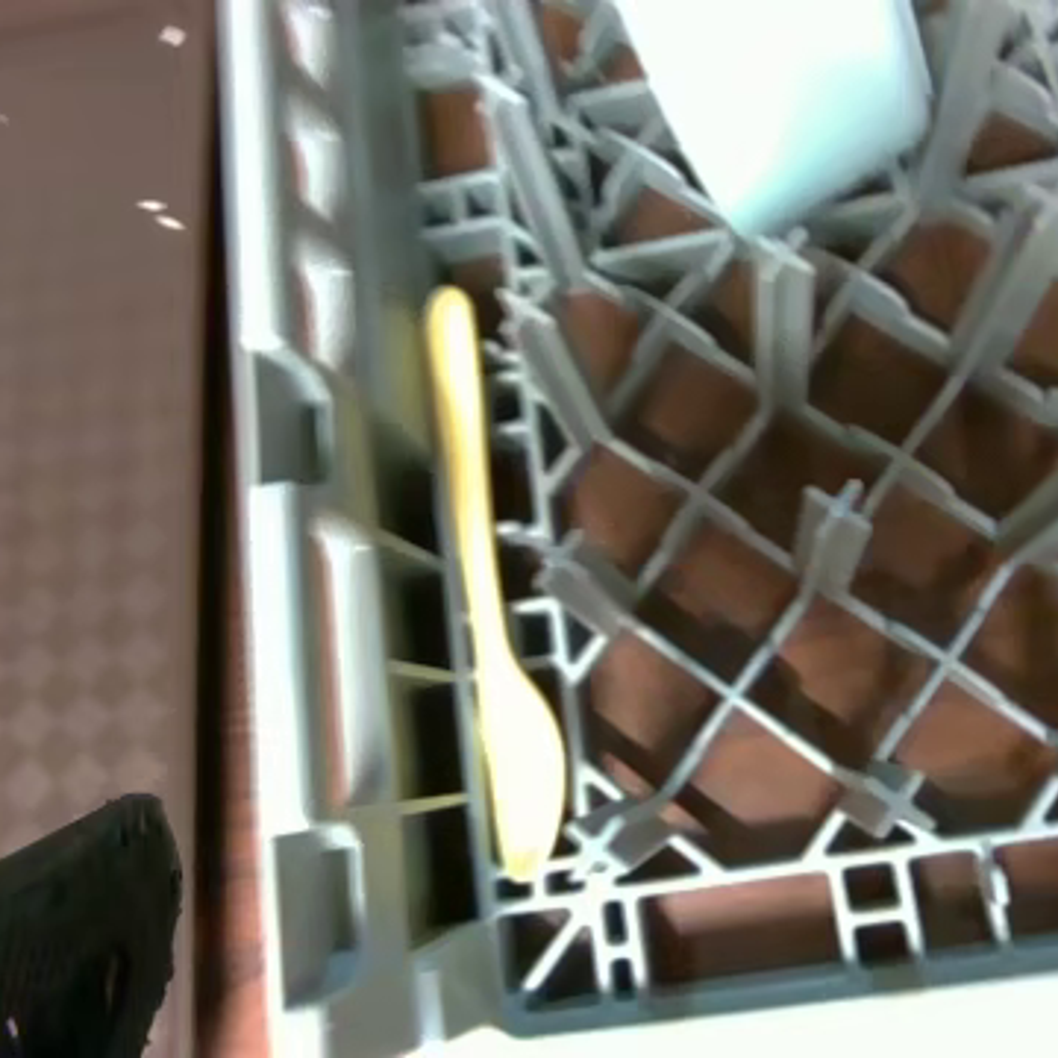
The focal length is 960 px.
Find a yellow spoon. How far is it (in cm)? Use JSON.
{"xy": [524, 753], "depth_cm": 24.7}
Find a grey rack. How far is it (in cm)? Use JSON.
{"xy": [407, 965], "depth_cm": 19.7}
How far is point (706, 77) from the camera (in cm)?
18.1
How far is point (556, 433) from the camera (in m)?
0.28
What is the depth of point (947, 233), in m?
0.28
